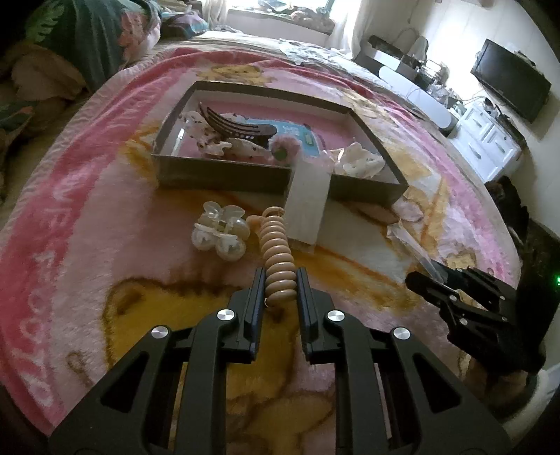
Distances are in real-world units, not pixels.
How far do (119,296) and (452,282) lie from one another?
292 mm

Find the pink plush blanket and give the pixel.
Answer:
(87, 210)

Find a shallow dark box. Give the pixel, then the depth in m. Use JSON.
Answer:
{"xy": [224, 176], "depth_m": 0.192}

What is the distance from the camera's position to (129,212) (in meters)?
0.164

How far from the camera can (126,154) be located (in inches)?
8.18

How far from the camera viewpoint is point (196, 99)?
30.1cm

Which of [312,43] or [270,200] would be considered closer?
[270,200]

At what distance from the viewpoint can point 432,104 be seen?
1287 millimetres

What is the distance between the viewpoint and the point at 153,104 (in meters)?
0.285

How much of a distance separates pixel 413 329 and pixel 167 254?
22.9cm

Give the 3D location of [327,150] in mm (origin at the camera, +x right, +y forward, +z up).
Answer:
(69, 291, 104)

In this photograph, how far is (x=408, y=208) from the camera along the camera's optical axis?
0.920ft

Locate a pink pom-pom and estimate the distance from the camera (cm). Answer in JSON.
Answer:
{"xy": [284, 147], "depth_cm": 22.7}

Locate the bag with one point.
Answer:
(407, 241)

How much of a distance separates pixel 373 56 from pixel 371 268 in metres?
2.776

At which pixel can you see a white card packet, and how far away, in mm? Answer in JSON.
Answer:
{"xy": [308, 203], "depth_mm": 189}

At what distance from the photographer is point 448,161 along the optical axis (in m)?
0.503

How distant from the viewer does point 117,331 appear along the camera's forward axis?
104 millimetres

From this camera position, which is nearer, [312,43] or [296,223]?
[296,223]

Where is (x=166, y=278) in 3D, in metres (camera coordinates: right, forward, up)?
(-0.083, 0.139, -0.041)

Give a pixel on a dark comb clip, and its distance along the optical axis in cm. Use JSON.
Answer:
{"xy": [238, 127], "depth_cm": 22.8}

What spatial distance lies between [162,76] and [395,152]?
1.789 feet

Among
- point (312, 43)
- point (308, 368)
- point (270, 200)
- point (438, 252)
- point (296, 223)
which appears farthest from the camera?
point (312, 43)
